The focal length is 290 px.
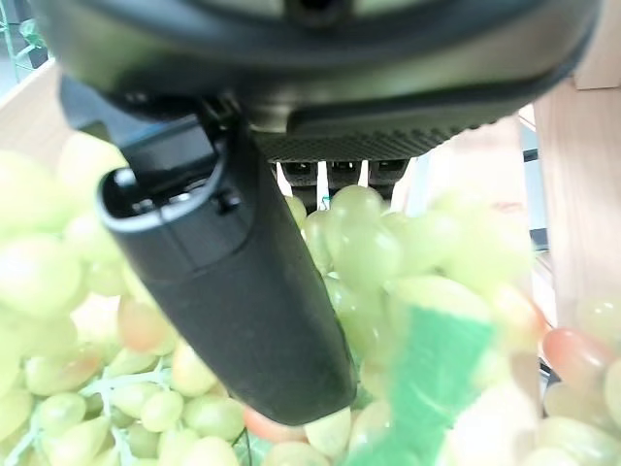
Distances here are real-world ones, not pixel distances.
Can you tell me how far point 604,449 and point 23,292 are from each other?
0.761 ft

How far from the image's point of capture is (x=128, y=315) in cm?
12.6

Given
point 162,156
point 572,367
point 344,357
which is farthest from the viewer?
point 572,367

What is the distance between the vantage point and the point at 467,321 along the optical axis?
84 millimetres

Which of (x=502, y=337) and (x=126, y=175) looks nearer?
(x=126, y=175)

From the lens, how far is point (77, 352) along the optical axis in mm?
136

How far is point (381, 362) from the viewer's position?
104 millimetres

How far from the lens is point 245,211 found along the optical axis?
0.055m

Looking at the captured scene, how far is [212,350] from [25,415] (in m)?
0.132

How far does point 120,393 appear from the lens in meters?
0.133

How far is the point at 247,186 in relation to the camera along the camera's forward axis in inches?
2.20

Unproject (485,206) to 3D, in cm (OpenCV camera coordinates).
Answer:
(7.7, -1.5, 12.6)

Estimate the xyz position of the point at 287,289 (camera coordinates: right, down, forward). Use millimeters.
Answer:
(-5, 11, 65)

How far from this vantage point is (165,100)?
0.050 metres

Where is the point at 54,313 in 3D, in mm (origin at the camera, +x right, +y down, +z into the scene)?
(-105, 30, 119)

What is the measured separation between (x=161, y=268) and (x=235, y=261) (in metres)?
0.014

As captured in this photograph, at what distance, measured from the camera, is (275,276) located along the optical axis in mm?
63

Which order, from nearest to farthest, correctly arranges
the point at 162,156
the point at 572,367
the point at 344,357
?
the point at 162,156, the point at 344,357, the point at 572,367

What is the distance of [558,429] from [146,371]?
0.184m

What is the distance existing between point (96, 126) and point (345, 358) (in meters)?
0.085

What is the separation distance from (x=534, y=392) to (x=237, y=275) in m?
0.159

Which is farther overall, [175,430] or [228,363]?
[175,430]

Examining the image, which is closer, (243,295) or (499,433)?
(243,295)
